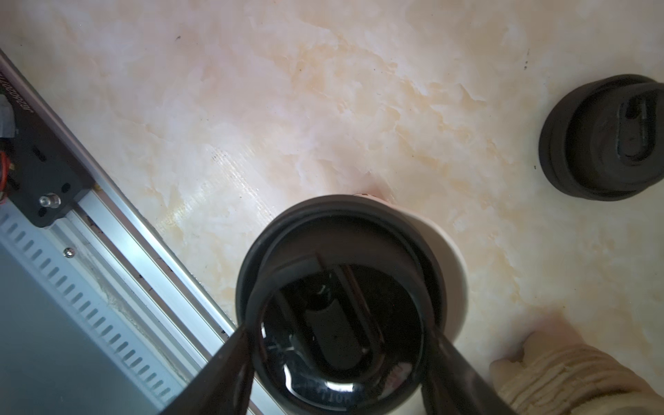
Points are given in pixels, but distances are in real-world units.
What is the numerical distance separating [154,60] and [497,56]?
288mm

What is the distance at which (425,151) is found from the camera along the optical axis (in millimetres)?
203

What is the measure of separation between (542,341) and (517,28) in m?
0.251

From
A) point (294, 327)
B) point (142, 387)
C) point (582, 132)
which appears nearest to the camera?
point (294, 327)

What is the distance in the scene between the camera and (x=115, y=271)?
234 millimetres

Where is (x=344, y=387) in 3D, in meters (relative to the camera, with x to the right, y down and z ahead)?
(0.003, 0.066, 0.086)

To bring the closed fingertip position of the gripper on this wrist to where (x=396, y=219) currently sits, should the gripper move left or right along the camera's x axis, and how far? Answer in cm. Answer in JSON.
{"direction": "right", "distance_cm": 2.4}

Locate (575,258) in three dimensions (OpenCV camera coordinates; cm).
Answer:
(21.8, 5.3, 21.1)

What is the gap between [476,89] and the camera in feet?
0.633

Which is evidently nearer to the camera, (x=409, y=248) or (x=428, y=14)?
(x=409, y=248)

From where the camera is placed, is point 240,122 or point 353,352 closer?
point 353,352

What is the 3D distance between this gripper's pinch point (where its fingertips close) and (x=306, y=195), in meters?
0.133

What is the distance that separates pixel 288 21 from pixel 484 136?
0.188 m

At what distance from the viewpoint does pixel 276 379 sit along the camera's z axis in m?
0.086

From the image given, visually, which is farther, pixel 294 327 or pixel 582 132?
pixel 582 132

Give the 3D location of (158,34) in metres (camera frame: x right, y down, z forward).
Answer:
(-0.151, -0.130, 0.198)

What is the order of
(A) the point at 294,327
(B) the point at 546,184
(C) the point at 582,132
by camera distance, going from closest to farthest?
1. (A) the point at 294,327
2. (C) the point at 582,132
3. (B) the point at 546,184

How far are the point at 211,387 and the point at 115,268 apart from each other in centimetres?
25.6

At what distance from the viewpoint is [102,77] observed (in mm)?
205

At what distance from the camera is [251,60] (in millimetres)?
198

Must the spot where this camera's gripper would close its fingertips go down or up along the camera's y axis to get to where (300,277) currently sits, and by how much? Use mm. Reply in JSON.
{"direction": "up", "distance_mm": 28}

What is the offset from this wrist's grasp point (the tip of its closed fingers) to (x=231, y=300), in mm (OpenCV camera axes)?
(-103, 47, 140)

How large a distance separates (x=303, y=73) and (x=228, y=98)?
69 millimetres

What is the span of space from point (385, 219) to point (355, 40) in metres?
0.166

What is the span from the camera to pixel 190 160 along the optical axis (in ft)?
0.700

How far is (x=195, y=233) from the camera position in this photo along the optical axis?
0.224 metres

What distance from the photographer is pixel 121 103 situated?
20.8cm
